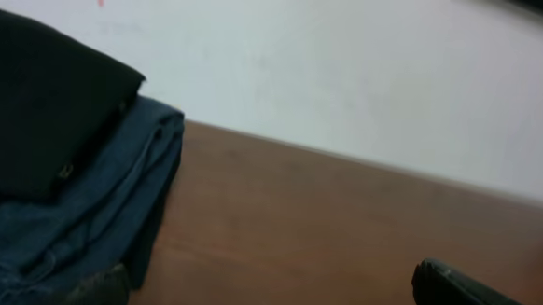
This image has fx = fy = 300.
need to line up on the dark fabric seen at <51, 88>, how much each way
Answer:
17.8 cm left, then 2.4 cm up.
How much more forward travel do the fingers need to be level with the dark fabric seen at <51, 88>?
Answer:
17.5 cm.
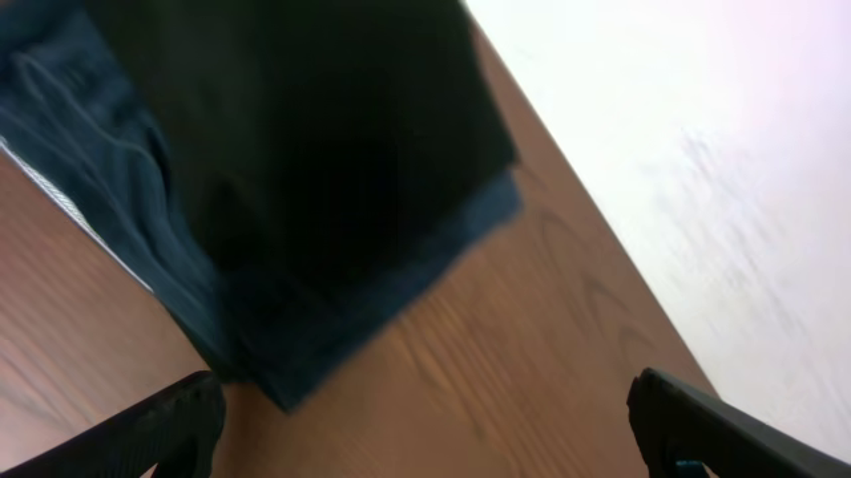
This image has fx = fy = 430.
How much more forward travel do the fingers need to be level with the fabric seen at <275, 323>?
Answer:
13.5 cm.
